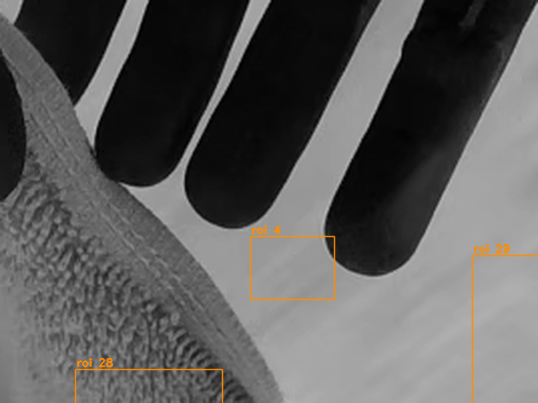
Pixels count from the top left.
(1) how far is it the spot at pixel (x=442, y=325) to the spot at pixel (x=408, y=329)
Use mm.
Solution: 24 mm
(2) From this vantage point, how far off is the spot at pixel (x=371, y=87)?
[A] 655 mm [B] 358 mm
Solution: A
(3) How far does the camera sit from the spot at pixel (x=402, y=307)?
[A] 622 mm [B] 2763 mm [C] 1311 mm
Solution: A
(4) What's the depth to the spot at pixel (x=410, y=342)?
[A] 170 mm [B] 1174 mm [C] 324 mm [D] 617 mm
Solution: D
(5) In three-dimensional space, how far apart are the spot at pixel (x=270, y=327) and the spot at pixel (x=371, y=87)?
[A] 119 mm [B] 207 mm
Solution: B
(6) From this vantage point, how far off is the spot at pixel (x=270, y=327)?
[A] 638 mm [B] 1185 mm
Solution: A
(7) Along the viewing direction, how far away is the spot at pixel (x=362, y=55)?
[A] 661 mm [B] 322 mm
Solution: A
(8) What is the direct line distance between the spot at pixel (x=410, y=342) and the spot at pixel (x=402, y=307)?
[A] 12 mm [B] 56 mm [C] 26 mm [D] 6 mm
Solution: C
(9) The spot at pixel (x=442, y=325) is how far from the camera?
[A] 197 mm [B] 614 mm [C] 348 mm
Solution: B
